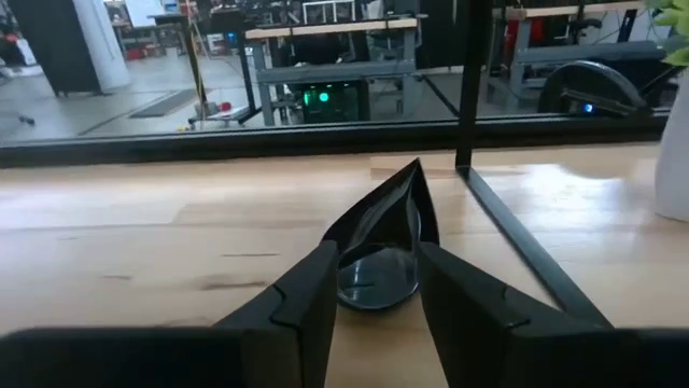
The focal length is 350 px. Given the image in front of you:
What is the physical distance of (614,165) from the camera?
377mm

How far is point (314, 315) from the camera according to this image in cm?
6.9

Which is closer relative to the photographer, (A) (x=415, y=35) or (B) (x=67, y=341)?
(B) (x=67, y=341)

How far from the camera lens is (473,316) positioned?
0.069 m

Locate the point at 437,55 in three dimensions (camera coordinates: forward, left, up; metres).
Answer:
(3.023, -0.809, 1.218)

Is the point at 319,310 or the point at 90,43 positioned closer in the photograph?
the point at 319,310

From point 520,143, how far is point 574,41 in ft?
11.870

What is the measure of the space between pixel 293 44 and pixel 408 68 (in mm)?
980

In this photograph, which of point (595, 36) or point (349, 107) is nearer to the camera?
point (349, 107)

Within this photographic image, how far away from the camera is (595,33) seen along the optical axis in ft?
10.716

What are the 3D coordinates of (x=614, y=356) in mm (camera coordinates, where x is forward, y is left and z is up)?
(38, -30, -18)

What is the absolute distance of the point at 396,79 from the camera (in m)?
3.166

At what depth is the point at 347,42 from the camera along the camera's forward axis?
9.771 ft

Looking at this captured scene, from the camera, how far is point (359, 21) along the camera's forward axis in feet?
9.511

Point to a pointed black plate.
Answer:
(382,243)

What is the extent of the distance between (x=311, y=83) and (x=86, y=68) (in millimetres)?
2569

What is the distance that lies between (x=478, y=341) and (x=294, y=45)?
3126 millimetres

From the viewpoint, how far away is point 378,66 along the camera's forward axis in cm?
287.3
